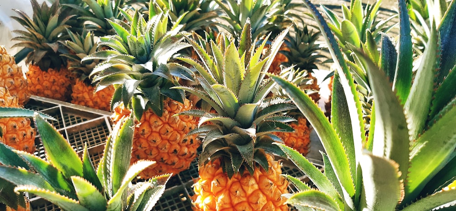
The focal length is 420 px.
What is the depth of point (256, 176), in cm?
56.3
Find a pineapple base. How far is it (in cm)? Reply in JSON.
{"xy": [164, 139], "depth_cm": 68.5}
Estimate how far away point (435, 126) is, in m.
0.345
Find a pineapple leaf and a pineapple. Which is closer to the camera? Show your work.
Pineapple leaf: at (388, 119), depth ≈ 33.7 cm
Pineapple: at (150, 91), depth ≈ 64.2 cm
Depths: 33.7 < 64.2
Closer: pineapple leaf
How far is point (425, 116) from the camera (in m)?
0.353
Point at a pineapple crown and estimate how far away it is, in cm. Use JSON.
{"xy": [236, 102], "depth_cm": 53.0}
